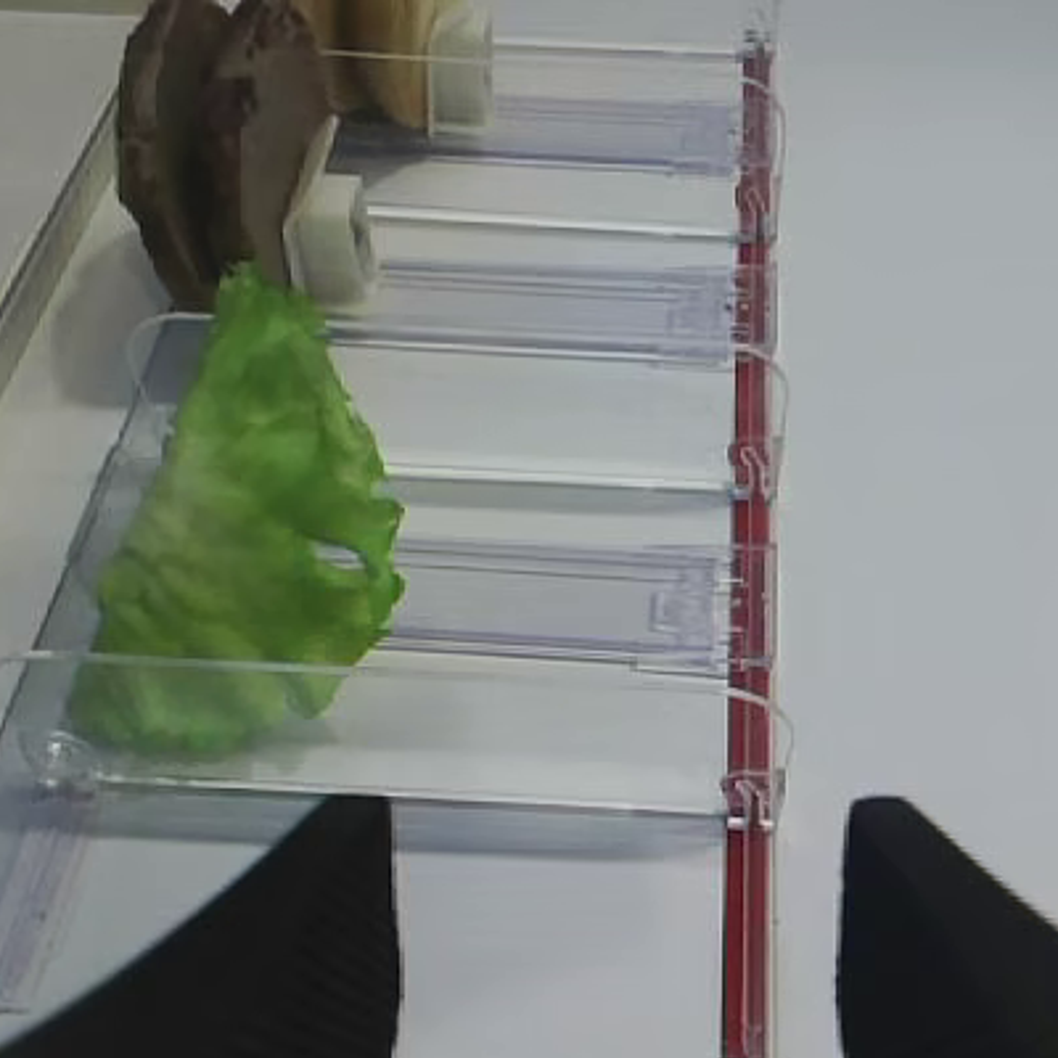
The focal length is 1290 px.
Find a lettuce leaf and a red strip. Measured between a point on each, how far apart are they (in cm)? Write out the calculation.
Lettuce leaf: at (239, 543), depth ~ 29.2 cm
Red strip: at (752, 903), depth ~ 29.9 cm
Gap in the image plane ~ 14.3 cm
Depth gap = 29.9 - 29.2 = 0.7 cm
Straight-line distance = sqrt(gap in the image plane**2 + depth gap**2) = sqrt(14.3**2 + 0.7**2) = 14.3 cm
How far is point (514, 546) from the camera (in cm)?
36.3
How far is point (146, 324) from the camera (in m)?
0.41
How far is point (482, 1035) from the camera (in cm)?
28.0
